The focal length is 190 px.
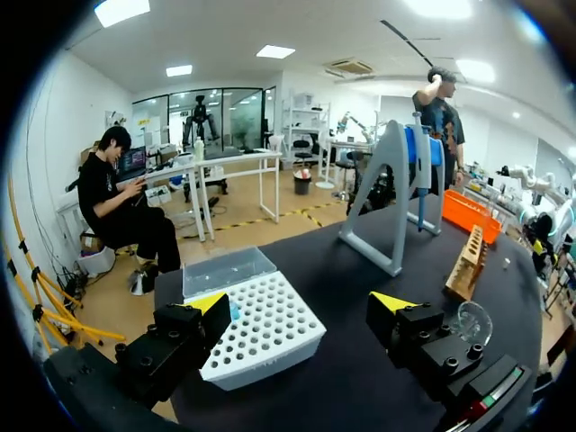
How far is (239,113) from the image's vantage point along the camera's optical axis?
479.7 centimetres

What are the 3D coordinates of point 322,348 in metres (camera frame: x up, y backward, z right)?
(-0.158, -0.207, 0.032)

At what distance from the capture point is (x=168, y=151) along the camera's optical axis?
9.725 ft

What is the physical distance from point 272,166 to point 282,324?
4.332 meters

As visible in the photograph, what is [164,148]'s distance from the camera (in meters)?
2.943

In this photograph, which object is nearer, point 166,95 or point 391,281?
point 391,281

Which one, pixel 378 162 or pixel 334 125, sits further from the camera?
pixel 334 125

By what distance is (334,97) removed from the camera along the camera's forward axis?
4.456 metres

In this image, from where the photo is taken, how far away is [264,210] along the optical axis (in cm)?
233.3

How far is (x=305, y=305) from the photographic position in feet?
0.646

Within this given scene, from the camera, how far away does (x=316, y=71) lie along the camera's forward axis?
3618 mm

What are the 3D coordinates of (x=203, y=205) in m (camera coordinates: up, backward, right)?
(0.184, -1.624, -0.867)

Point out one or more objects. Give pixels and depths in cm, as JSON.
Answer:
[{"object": "tip box", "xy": [262, 334], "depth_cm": 16.1}]

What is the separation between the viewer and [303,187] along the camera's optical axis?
2740 millimetres

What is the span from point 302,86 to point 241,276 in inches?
204.99

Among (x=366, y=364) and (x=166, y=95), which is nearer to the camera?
(x=366, y=364)

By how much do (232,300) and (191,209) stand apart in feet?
8.366

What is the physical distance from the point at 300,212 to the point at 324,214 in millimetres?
294
